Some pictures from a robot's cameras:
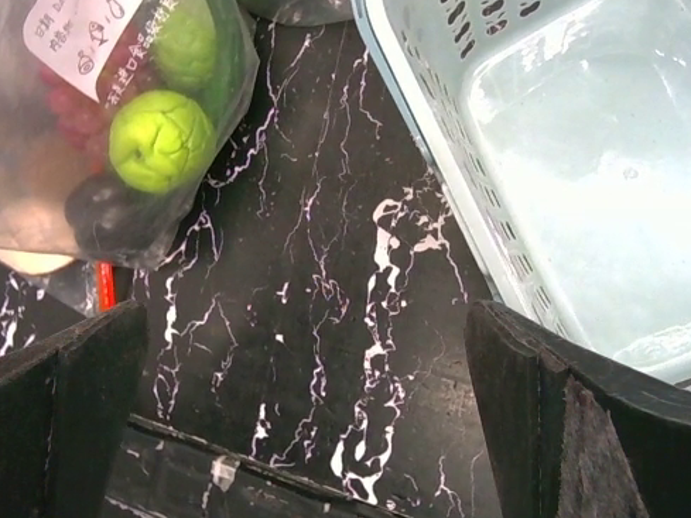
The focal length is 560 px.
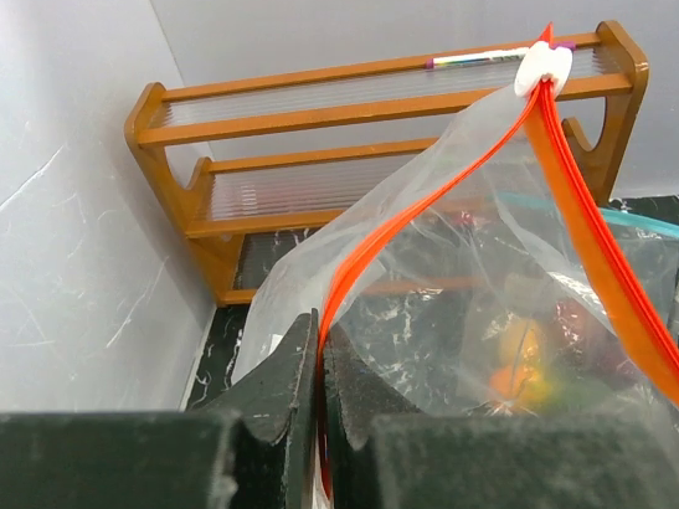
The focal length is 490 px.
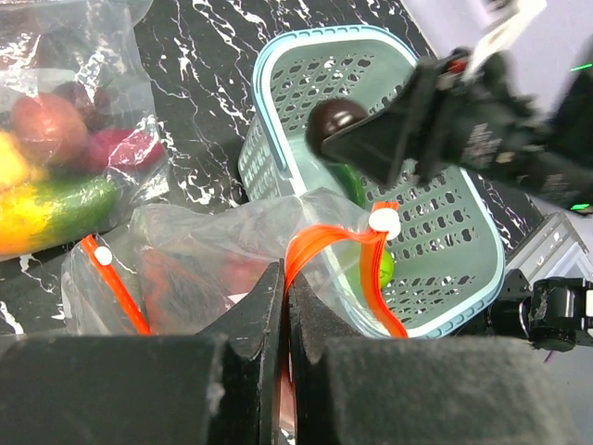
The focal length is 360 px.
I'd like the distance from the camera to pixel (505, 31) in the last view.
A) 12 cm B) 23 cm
B) 23 cm
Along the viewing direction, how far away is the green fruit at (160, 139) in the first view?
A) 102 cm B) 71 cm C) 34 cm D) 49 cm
C) 34 cm
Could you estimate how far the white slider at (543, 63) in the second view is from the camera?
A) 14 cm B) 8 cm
A) 14 cm
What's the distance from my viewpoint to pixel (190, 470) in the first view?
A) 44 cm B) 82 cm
A) 44 cm
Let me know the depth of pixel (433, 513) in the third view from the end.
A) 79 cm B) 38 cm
B) 38 cm
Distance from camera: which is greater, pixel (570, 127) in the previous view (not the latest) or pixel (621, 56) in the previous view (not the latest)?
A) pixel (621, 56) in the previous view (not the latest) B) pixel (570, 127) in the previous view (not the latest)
B) pixel (570, 127) in the previous view (not the latest)
